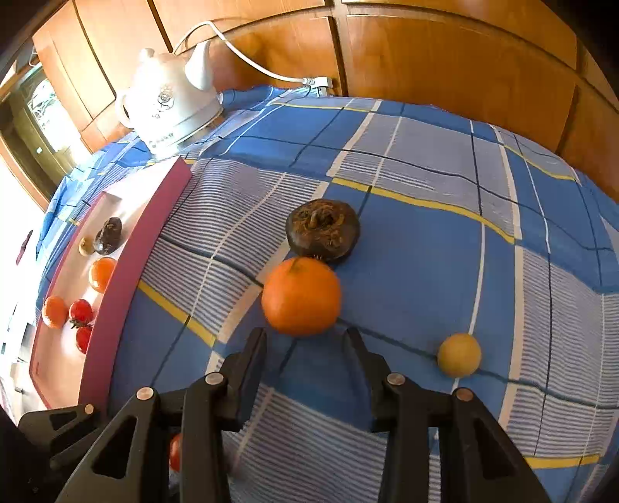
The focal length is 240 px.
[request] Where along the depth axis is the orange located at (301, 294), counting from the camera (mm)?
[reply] ~105 millimetres
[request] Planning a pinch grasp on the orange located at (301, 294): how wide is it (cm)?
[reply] ~3.8 centimetres
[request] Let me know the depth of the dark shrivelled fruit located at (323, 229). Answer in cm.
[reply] ~14.0 centimetres
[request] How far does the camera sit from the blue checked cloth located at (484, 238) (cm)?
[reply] ~13.7 centimetres
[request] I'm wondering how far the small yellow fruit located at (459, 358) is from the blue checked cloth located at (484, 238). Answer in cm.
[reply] ~9.8 centimetres
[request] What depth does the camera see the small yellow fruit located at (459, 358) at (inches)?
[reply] ~3.7 inches
